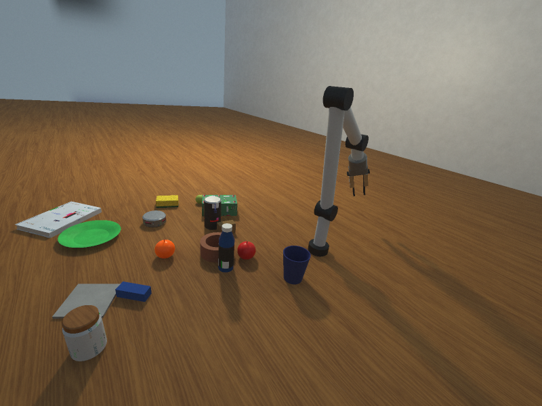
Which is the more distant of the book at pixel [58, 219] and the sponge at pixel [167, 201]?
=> In this photo, of the book at pixel [58, 219] and the sponge at pixel [167, 201], the more distant one is the sponge.
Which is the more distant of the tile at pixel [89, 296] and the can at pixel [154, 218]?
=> In this photo, of the tile at pixel [89, 296] and the can at pixel [154, 218], the more distant one is the can.
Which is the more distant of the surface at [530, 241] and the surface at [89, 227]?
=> In this photo, of the surface at [530, 241] and the surface at [89, 227], the more distant one is the surface at [530, 241].
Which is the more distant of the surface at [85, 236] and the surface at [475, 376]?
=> In this photo, of the surface at [85, 236] and the surface at [475, 376], the more distant one is the surface at [85, 236].
